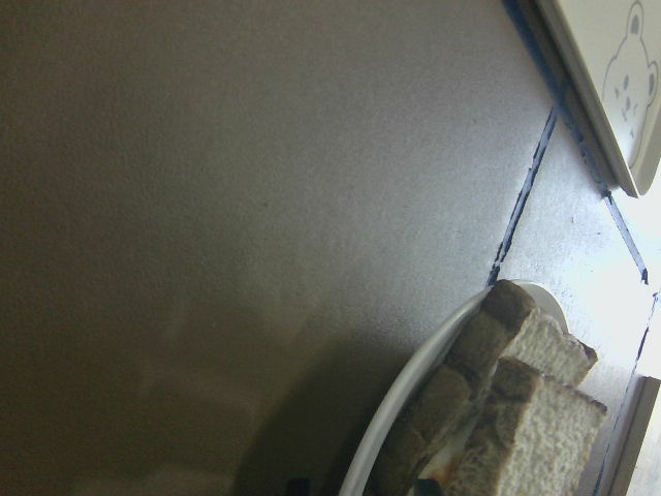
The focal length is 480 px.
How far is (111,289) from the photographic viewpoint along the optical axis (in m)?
0.12

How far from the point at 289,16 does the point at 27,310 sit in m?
0.10

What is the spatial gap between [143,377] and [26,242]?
4.7 cm

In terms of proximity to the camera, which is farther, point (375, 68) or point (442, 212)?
point (442, 212)

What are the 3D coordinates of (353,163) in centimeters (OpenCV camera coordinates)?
(0.8, -3.1, 17.1)

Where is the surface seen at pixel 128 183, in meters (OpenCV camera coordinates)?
(-0.050, -0.017, 0.118)

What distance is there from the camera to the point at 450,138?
8.20 inches

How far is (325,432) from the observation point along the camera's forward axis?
0.19 metres

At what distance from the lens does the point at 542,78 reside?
25.5 centimetres

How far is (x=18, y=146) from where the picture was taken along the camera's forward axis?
0.10 meters

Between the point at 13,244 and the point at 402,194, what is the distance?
0.437 ft

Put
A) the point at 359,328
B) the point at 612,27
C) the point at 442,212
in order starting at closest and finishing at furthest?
the point at 359,328 < the point at 442,212 < the point at 612,27

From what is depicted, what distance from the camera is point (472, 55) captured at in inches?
8.15

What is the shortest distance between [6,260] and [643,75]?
16.98 inches

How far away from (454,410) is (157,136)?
0.460 feet

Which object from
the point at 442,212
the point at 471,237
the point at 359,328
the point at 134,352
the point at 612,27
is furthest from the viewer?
the point at 612,27

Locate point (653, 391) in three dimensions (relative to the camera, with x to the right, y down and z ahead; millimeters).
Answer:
(393, 171, 583)

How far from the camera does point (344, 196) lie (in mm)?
171

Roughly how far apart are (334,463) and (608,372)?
1.242 ft

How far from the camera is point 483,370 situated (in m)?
0.18

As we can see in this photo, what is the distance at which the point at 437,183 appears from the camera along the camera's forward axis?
8.16 inches

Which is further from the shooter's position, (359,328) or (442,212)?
(442,212)

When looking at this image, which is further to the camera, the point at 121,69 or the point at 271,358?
the point at 271,358
